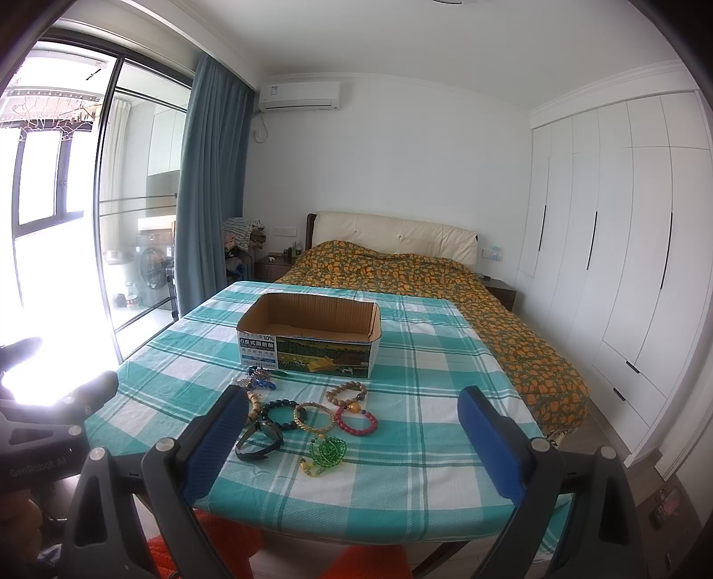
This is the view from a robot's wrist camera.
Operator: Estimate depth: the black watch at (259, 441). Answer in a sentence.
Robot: Judging by eye, the black watch at (259, 441) is 0.36 m from the camera.
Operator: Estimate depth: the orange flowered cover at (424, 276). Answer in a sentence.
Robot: Judging by eye, the orange flowered cover at (424, 276) is 2.36 m from the camera.
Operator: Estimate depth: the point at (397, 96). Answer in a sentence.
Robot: Judging by eye, the point at (397, 96) is 2.21 m from the camera.
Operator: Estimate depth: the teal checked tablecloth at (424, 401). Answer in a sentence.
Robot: Judging by eye, the teal checked tablecloth at (424, 401) is 0.48 m from the camera.
